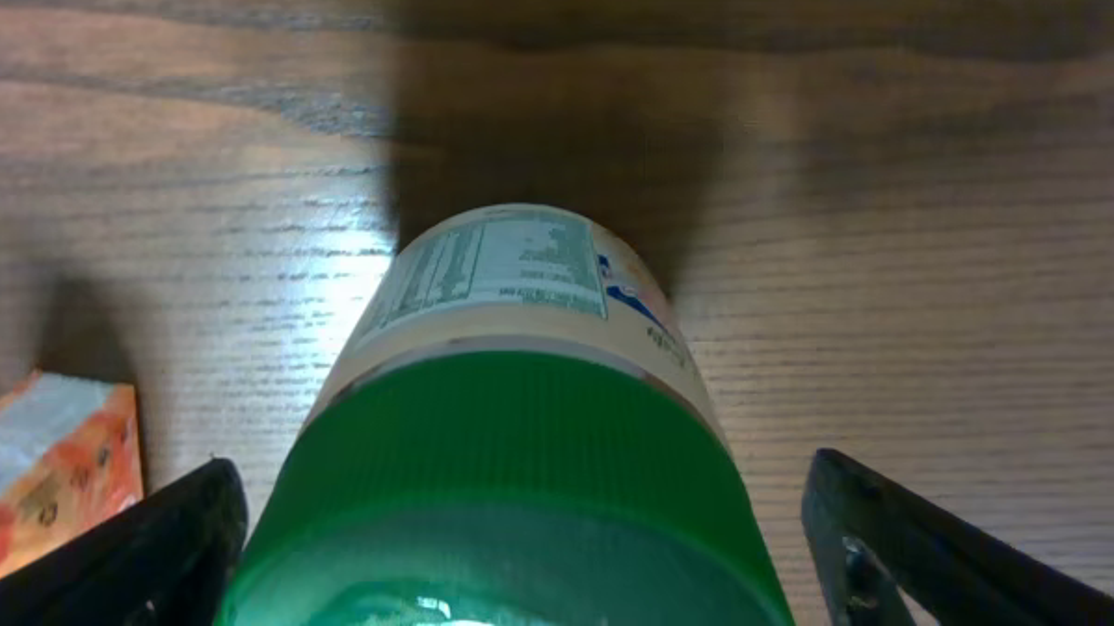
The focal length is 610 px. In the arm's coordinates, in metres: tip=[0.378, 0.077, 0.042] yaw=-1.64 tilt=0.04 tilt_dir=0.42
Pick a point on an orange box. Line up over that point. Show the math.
Orange box: at (32, 476)
Spot straight below the gripper: (518, 350)
Offset right in the picture: about -0.100 m
Offset up in the picture: about -0.015 m
Picture right, in the arm's axes = (cos(yaw), sin(yaw)) = (cos(-1.64), sin(-1.64)) = (-0.069, -0.998)
Picture up, in the arm's axes = (-sin(yaw), cos(yaw)) = (0.998, -0.069)
Move = offset right * picture right + offset up * picture up = -0.100 * (-0.069, -0.998) + (-0.015) * (0.998, -0.069) = (-0.008, 0.101) m
New position = tip + move = (0.378, 0.077) + (-0.008, 0.101) = (0.370, 0.178) m
Distance to move = sqrt((-0.008)^2 + 0.101^2) = 0.101 m
Lined up already (within 0.02 m)? 0.101 >= 0.02, so no
